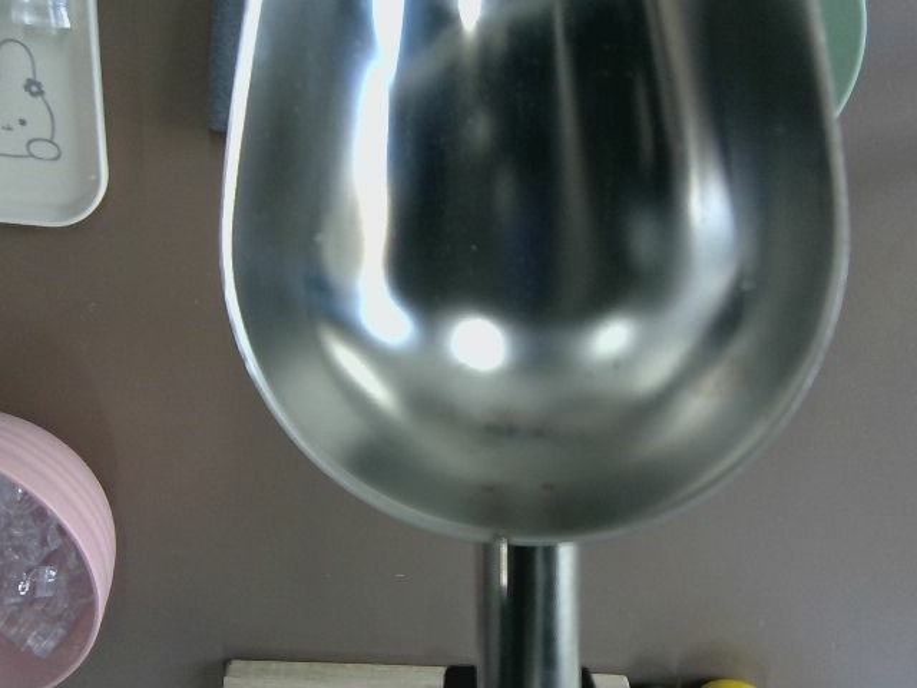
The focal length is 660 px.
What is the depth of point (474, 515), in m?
0.088
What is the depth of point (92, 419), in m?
0.446
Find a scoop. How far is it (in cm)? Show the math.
Pixel: (530, 242)
Edge pixels: (238, 344), (828, 344)
Span in pixels = 828 - 238 = 590 px
Actual span ≈ 9.0 cm
Depth = focal length × actual span / span in pixels = 660 × 9.0 / 590 = 10.1 cm
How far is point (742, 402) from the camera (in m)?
0.099
